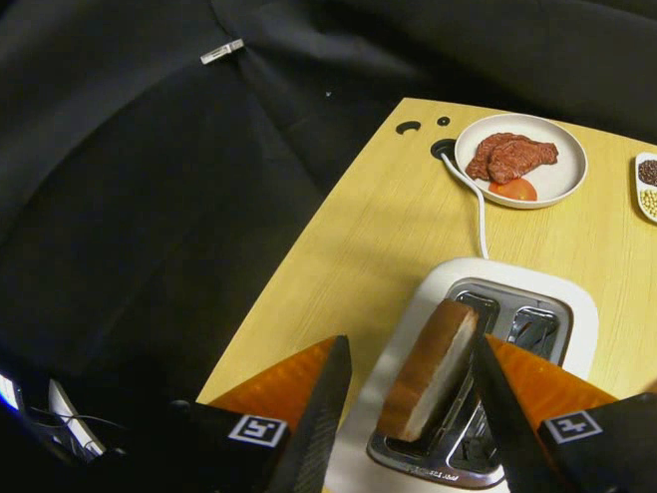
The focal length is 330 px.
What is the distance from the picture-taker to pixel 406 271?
1.255 feet

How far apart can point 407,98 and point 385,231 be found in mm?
389

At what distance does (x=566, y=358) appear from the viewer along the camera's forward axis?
136 mm

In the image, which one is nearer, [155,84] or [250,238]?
[155,84]

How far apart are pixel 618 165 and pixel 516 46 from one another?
289 mm

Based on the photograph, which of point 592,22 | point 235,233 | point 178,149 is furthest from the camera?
point 235,233

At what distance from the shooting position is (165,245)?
67.1 centimetres

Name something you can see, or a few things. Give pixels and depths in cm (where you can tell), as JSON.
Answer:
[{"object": "white plate", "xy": [565, 184], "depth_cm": 36.0}, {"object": "white toaster", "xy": [406, 483]}, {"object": "tomato slice", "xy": [515, 190], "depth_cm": 38.3}]

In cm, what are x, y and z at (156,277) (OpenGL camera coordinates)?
(-40.1, -8.9, -67.4)

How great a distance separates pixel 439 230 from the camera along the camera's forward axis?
1.312 ft

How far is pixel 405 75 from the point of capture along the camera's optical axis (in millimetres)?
571

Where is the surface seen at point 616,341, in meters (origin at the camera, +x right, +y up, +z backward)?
(0.297, -0.134, -0.238)

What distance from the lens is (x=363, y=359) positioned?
1.115 feet

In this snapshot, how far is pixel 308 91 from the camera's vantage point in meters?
0.703

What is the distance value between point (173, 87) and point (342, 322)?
1.959 ft

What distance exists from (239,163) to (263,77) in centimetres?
23.7

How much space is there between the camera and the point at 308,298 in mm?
407
